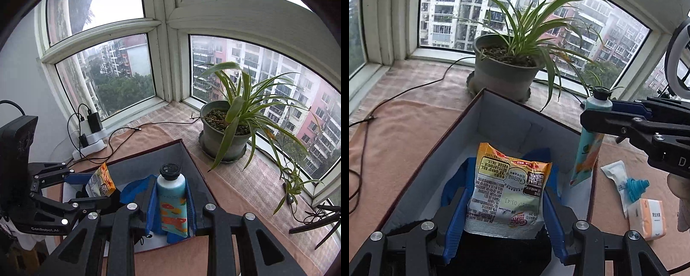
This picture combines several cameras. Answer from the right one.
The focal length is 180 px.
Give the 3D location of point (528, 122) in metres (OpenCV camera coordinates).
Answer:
(0.013, -0.023, 0.266)

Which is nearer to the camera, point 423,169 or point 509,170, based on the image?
point 509,170

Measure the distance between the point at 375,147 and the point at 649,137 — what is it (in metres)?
0.357

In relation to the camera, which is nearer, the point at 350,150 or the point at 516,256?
the point at 516,256

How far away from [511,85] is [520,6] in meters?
0.229

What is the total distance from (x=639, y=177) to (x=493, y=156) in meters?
0.449

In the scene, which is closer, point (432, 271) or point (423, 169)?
point (432, 271)

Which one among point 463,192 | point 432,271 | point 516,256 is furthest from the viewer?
point 516,256

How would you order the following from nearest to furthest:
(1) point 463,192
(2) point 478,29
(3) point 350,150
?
(1) point 463,192, (3) point 350,150, (2) point 478,29

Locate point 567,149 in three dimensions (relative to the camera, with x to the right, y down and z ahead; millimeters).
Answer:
(75, 17, 276)

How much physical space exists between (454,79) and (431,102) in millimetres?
99

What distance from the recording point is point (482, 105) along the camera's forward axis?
0.267m

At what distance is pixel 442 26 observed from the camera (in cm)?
39.1

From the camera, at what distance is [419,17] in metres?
0.356

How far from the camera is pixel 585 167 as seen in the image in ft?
0.581

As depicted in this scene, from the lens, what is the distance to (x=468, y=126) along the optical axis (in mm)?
257

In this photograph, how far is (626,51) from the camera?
1.411 feet

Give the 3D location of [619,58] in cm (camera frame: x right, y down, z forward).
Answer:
(30.9, -24.4, 45.3)

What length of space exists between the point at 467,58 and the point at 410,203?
42.0 cm

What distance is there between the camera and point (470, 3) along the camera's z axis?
1.141 ft

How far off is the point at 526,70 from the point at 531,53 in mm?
57

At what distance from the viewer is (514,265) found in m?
0.153

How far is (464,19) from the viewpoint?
1.262 feet
